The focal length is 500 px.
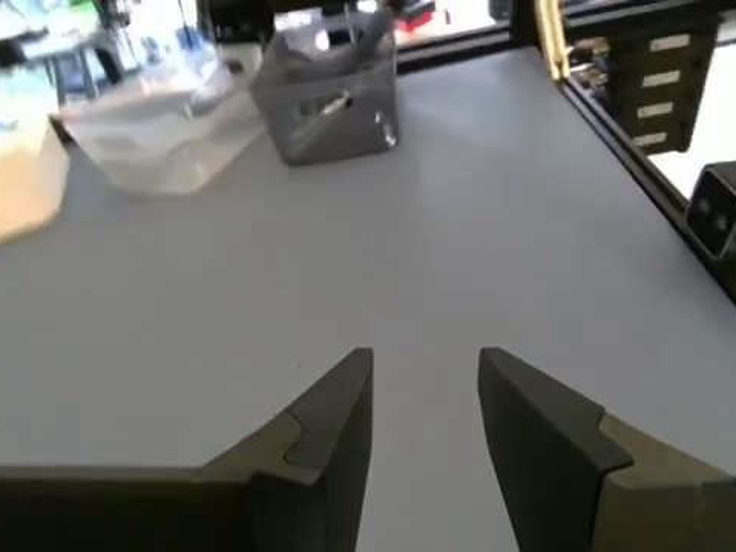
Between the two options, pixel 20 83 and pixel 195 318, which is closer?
pixel 195 318

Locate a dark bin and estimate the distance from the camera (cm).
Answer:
(330, 101), 46.5 cm

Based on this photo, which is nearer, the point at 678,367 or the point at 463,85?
the point at 678,367

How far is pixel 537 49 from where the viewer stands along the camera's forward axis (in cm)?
61.1

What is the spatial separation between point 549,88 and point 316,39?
0.278m

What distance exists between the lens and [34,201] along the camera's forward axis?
0.506m

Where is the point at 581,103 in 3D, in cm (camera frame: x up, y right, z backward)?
(17.1, 21.3, -48.8)

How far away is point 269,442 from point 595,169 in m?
0.407

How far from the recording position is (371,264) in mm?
366

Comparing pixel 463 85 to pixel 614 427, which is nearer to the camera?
pixel 614 427

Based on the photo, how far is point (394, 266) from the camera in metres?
0.360

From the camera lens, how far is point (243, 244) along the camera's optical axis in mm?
419

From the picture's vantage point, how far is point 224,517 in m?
0.035

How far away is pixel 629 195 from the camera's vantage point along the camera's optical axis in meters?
0.367

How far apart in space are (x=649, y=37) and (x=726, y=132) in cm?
166.1

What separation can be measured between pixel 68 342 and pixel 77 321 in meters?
0.023

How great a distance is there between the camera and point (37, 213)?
51.2 centimetres

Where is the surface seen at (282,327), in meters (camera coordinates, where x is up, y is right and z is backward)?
(-0.035, -0.057, -0.335)
